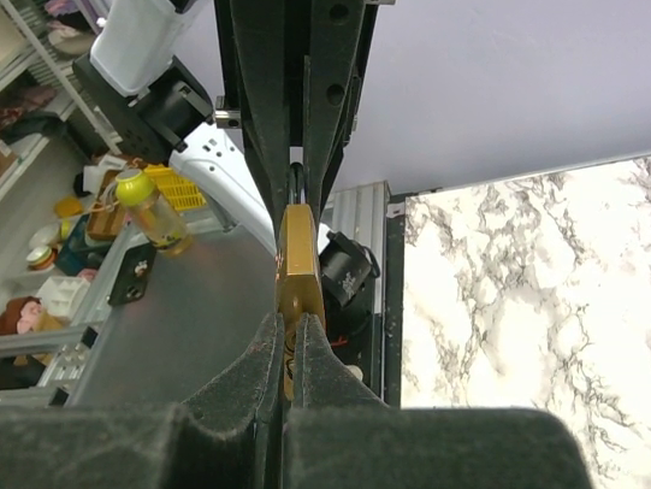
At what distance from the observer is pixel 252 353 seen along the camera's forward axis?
0.107 metres

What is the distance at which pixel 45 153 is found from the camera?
2.568m

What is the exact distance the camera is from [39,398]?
72.4 centimetres

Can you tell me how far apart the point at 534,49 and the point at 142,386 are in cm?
73.7

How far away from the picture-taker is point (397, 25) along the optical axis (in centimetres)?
64.7

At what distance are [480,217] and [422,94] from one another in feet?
0.664

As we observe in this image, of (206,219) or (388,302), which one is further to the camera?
(206,219)

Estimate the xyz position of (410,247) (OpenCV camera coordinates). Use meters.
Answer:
(0.128, 0.005, 0.716)

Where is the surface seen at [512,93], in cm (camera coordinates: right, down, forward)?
(27.1, -21.9, 69.6)

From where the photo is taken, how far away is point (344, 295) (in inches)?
21.62

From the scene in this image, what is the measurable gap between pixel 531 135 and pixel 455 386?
0.420 meters

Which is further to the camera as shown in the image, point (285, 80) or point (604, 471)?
point (604, 471)

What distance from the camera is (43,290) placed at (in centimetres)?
197.8

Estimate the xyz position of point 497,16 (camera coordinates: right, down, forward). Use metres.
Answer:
(0.223, -0.296, 0.623)

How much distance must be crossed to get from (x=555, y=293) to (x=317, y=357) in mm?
559

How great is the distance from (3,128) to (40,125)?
191 millimetres

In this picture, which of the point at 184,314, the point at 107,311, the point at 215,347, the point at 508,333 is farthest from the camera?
the point at 107,311

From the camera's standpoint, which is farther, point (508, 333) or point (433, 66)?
point (433, 66)

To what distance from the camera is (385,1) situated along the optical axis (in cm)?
21.0

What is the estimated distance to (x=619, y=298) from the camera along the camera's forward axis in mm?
551

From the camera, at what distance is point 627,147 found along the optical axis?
73.2 cm

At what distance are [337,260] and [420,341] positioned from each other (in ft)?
0.517

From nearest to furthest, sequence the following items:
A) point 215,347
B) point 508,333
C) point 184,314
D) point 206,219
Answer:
point 508,333 < point 215,347 < point 184,314 < point 206,219
